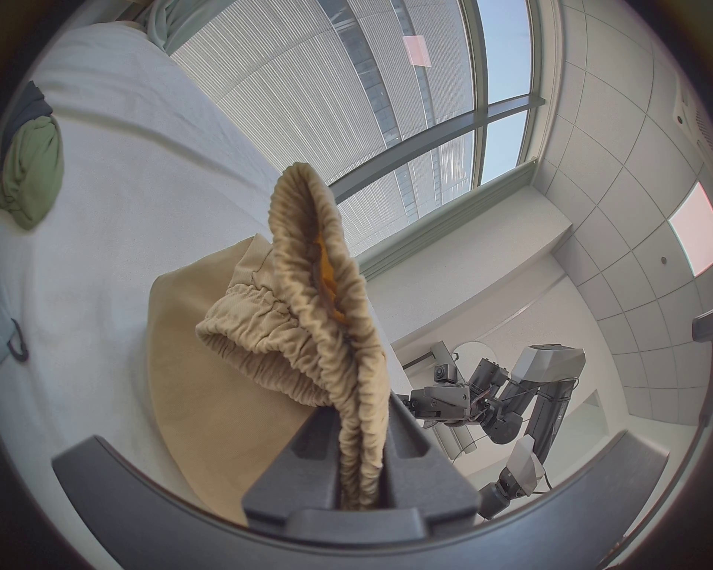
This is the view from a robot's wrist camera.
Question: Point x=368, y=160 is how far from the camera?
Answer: That's 1278 millimetres.

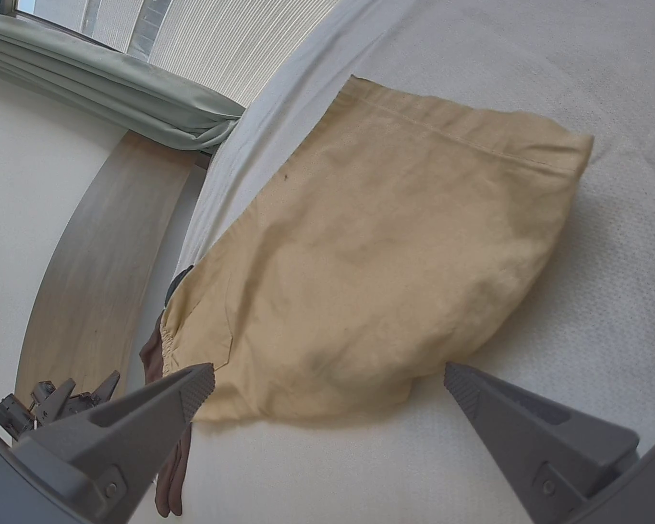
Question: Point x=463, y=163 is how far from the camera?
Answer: That's 112 millimetres.

